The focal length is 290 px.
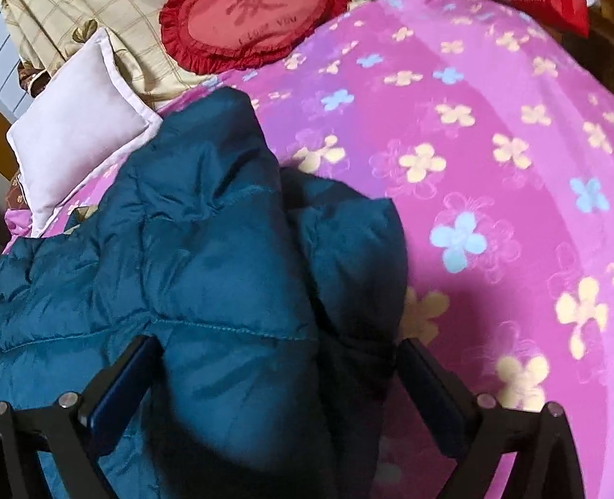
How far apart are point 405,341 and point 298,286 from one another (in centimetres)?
4.8

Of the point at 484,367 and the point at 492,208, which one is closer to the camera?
the point at 484,367

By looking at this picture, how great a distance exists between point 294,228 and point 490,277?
4.57 inches

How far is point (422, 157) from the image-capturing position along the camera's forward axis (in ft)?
0.66

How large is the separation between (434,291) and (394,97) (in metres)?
0.21

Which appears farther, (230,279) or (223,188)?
(223,188)

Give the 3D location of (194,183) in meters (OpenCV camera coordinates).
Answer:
(-0.053, -0.032, 0.127)

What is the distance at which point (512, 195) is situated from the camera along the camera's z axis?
16.0 centimetres

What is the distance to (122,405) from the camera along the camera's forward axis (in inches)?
2.63

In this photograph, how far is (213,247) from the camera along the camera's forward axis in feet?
0.35

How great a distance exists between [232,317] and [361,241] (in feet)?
0.20

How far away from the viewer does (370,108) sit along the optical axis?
25.7 cm

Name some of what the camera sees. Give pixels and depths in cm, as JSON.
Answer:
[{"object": "pillow", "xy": [77, 124], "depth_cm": 41.7}]

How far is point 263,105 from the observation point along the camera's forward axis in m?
0.33

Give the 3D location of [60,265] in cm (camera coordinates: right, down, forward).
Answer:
(-17.4, 1.0, 14.8)

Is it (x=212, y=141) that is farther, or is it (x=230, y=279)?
(x=212, y=141)

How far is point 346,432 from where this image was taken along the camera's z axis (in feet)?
0.29

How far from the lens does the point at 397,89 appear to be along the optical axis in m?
0.26
